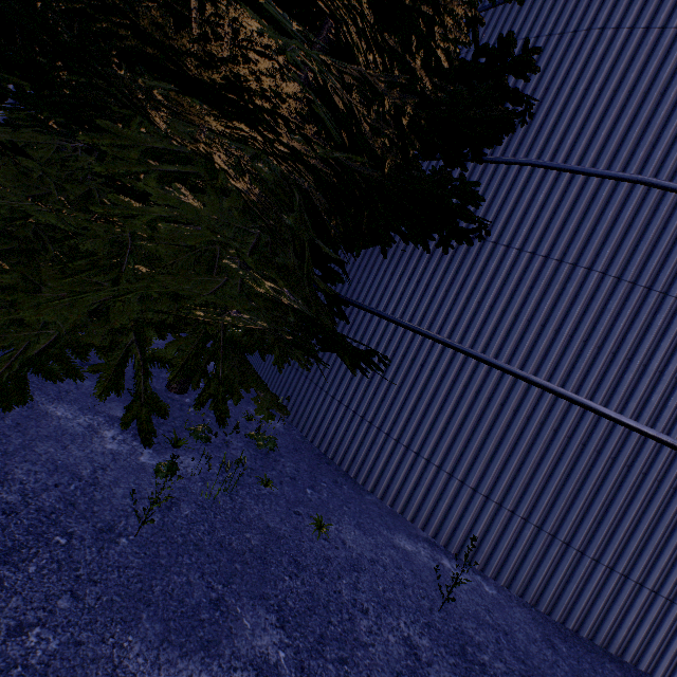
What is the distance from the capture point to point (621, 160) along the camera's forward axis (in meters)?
4.79

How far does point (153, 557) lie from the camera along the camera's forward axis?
2762 mm

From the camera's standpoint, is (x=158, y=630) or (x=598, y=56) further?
(x=598, y=56)

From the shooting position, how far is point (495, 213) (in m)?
5.46

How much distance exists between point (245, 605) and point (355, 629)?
1.02m

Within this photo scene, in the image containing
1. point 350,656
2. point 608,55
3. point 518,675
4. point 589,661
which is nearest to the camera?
point 350,656

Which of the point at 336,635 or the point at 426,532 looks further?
the point at 426,532

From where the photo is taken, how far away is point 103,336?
13.3 ft

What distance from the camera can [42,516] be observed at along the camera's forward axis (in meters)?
2.67

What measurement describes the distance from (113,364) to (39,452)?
1.08 meters

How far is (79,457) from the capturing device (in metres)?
3.44

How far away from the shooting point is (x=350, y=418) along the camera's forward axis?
616cm

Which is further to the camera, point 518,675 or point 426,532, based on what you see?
point 426,532

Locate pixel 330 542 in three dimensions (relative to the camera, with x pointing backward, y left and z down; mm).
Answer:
(-3965, 93, 2385)

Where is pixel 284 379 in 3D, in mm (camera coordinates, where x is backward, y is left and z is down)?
(-7605, 1224, 915)

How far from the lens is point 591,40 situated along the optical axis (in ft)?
17.1

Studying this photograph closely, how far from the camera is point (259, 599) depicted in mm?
2842

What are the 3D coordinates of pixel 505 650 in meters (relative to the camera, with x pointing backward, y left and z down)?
(-3.58, -1.76, 3.29)

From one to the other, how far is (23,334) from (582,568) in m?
7.21

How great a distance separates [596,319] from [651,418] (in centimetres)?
142

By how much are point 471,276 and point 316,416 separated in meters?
3.77

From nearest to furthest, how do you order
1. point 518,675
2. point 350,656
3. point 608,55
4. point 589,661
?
point 350,656, point 518,675, point 589,661, point 608,55

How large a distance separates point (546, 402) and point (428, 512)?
7.84 feet
